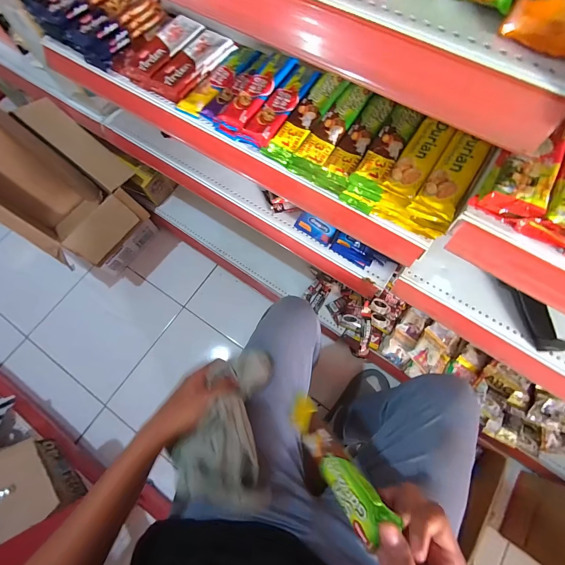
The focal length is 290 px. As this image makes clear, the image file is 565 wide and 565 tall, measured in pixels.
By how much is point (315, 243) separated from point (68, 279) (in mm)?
1481

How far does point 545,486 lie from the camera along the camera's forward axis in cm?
77.8

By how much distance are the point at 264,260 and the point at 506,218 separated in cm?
72.0

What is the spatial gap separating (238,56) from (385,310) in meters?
0.720

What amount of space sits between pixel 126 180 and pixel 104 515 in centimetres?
93.9

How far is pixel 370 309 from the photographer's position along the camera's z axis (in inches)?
34.20

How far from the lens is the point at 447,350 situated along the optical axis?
85.0 centimetres

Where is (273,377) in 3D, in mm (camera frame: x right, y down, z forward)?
(-15, 153, 463)

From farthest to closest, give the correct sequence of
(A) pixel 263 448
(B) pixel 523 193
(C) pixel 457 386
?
(C) pixel 457 386, (A) pixel 263 448, (B) pixel 523 193

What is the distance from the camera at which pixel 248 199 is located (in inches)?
28.16

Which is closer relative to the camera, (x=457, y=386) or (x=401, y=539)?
(x=401, y=539)

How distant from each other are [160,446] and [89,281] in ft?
3.184

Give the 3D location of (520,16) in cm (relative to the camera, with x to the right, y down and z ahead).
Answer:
(17.9, -20.0, 21.7)

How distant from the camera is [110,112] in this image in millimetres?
810

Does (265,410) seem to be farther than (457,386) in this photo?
No

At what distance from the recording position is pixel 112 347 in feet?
3.601

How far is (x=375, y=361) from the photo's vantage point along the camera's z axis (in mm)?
908

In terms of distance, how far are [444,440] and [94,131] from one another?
3.834ft

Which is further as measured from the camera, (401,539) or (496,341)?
(496,341)

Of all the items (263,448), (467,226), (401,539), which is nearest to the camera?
(401,539)

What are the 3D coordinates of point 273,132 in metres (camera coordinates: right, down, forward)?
(-0.015, -0.242, 0.467)

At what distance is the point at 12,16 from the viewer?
649mm

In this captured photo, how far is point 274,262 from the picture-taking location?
966mm
